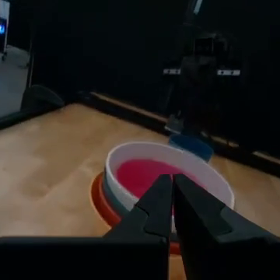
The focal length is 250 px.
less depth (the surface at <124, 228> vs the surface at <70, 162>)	the surface at <124, 228>
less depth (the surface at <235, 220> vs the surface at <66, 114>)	the surface at <235, 220>
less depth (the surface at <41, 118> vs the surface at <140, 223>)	the surface at <140, 223>
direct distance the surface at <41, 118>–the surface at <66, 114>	0.068 metres
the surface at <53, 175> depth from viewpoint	0.363 metres
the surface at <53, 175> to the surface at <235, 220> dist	0.334 metres
